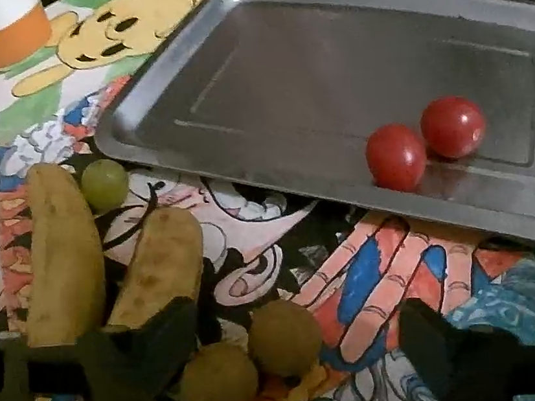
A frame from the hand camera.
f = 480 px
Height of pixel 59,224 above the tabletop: 29 millimeters.
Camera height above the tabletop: 165 millimeters.
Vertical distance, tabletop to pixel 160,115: 0 millimeters.
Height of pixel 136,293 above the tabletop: 30 millimeters.
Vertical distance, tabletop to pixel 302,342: 16 millimeters.
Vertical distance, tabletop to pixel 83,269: 23 millimeters.
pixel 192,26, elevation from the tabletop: 17 millimeters.
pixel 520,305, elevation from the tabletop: 0 millimeters.
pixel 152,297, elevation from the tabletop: 30 millimeters.
